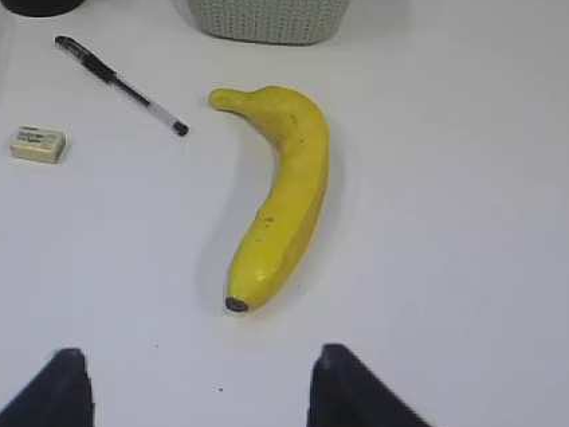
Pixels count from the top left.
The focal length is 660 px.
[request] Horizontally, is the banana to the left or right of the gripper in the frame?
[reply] right
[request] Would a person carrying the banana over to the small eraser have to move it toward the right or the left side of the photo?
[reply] left
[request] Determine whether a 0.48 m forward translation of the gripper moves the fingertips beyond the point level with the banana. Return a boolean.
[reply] true
